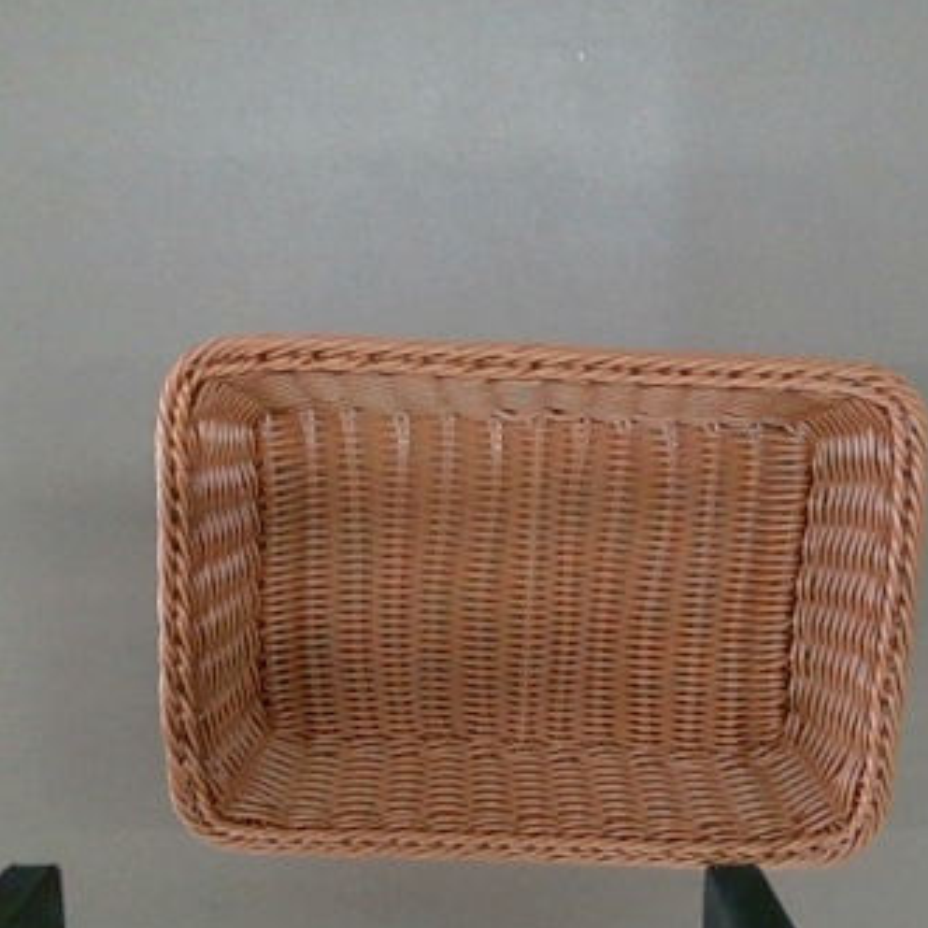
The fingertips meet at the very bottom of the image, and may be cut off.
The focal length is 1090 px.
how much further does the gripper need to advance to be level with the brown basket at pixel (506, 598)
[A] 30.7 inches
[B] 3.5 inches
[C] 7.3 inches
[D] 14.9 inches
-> [D]
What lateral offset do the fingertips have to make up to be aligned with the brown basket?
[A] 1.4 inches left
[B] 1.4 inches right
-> [B]
